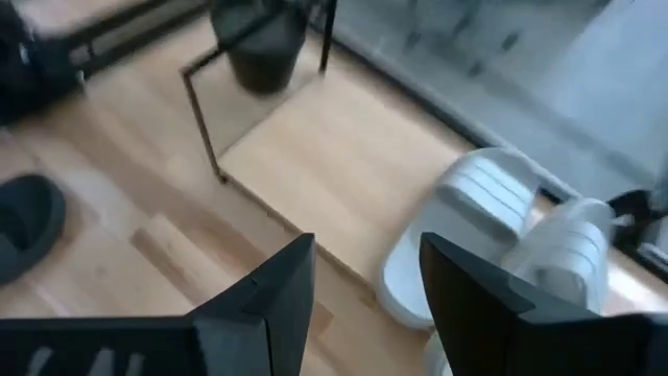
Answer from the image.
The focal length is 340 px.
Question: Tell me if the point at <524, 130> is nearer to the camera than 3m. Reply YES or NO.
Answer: YES

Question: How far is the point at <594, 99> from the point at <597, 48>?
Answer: 0.52m

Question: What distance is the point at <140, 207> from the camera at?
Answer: 0.39m

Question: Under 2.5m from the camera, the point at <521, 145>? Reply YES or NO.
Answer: YES

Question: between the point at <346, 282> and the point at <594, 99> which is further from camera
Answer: The point at <594, 99>

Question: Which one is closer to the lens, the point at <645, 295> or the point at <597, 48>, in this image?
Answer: The point at <645, 295>

